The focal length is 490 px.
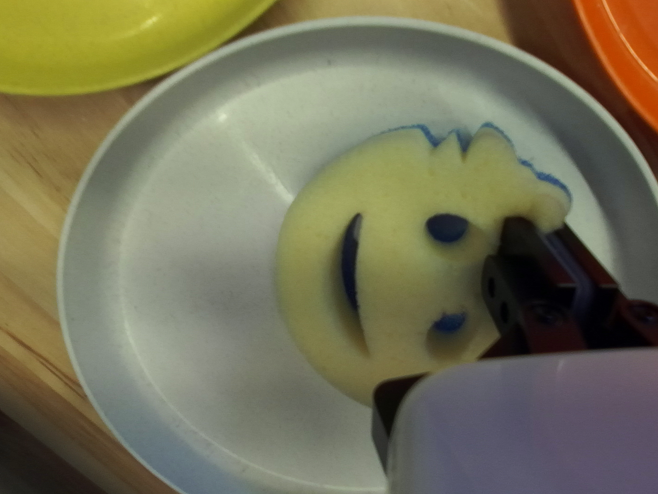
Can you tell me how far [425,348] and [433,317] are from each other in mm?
13

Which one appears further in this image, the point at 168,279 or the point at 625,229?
the point at 168,279

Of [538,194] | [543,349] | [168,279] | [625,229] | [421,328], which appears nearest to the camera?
[543,349]

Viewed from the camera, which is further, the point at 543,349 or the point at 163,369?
the point at 163,369

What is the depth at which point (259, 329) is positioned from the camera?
229mm

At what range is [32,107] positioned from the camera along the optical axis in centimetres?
20.0

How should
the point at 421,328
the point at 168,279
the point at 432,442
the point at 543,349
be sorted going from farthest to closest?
1. the point at 168,279
2. the point at 421,328
3. the point at 543,349
4. the point at 432,442

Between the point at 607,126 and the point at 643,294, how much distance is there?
0.078 meters

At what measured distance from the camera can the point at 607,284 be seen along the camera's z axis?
0.115 m

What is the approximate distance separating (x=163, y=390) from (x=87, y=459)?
0.248 feet

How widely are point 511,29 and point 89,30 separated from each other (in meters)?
0.155

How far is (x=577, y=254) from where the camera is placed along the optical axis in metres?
0.127

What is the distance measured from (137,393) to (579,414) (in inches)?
8.70

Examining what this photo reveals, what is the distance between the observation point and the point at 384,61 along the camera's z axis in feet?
0.579

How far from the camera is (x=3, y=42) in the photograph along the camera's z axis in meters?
0.186

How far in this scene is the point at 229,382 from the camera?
24.1cm

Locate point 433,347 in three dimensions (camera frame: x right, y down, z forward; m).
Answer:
(0.037, 0.035, 0.168)

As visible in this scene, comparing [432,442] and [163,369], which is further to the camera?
[163,369]

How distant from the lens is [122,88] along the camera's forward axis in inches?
7.67

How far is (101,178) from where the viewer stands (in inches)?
7.41

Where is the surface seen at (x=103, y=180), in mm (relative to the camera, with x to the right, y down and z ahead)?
(-87, -26, 190)

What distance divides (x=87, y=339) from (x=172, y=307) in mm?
38

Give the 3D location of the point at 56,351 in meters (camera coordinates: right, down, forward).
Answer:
(-0.136, 0.053, 0.245)
